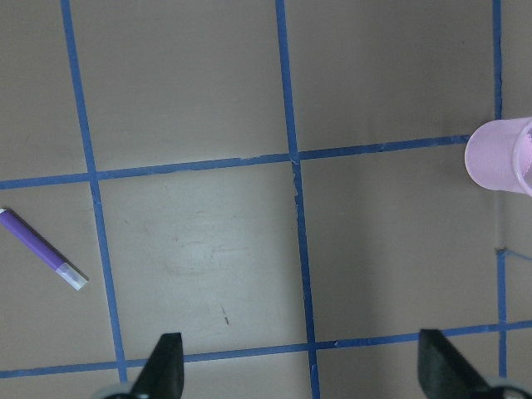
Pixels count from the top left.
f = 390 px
- Sideways move to line up with the cup seen at (500, 155), please.
- 21.7cm to the right
- Ignoring left-right and up-down, how far ahead of the fingers along the gripper's pointing direction is the purple pen seen at (42, 248)?
- 29.5cm
- Would the gripper have to move left or right to meet the purple pen seen at (42, 248)?
- left
- Moving forward 10cm along where it's aimed, does the hand stay short of the cup seen at (500, 155)? True or false?
- true
- The cup seen at (500, 155): does the gripper go up or down in its camera picture to point straight at it?
- up
